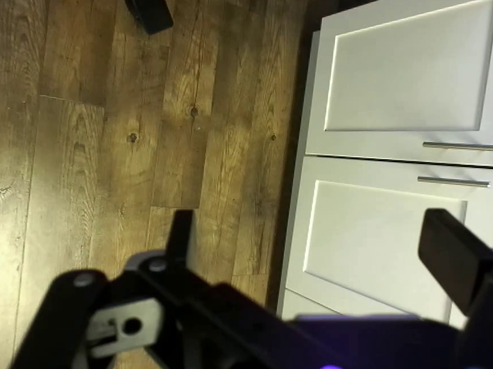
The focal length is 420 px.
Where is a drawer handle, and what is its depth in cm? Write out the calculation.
Pixel: (467, 183)
Opposite edges: (417, 178), (490, 185)
Apparent size = √((490 - 417)² + (185 - 178)²) = 73 px
Actual size ≈ 15.4 cm
Depth = focal length · actual size / apparent size = 420 · 15.4 / 73 = 88.6 cm
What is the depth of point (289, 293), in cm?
134.2
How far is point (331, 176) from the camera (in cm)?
122.7
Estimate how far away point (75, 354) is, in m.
0.083
